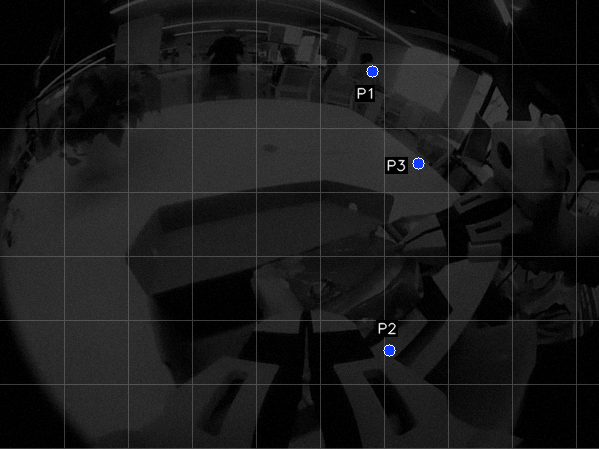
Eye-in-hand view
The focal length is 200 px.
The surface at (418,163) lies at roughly 28.2 in from the camera.
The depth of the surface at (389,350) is 6.3 in.
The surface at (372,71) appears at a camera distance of 97.6 in.
